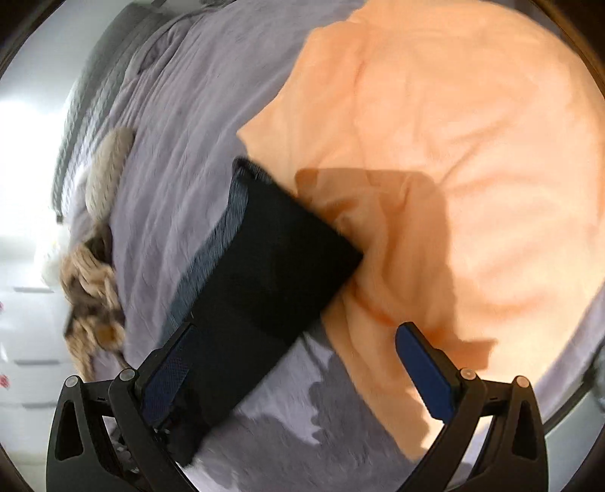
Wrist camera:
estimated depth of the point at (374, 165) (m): 0.135
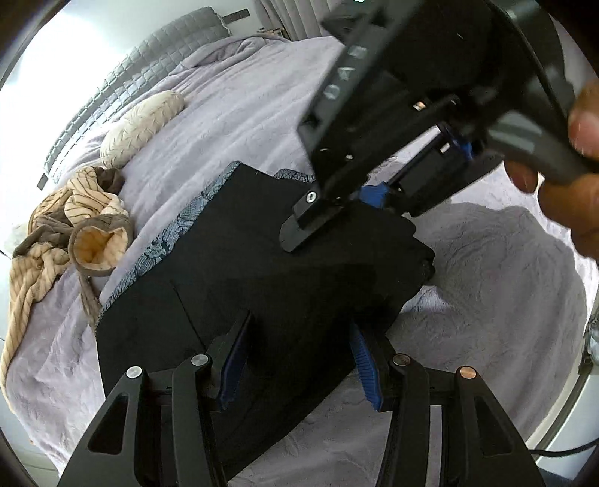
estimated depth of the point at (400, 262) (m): 0.115
